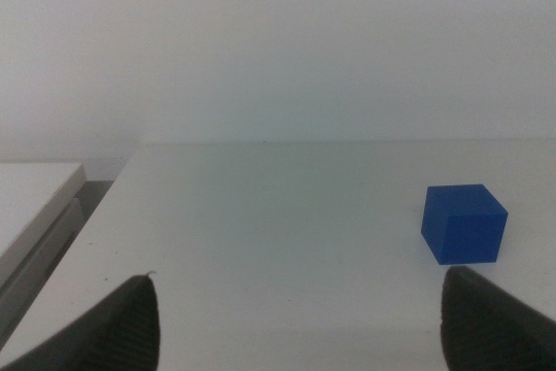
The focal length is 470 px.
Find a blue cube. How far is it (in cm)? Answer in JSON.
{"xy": [464, 224], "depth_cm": 38.2}
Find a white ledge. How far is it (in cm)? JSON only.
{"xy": [6, 217], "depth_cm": 47.7}
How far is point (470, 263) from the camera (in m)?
0.402
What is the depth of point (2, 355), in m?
0.328
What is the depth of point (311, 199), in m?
0.502
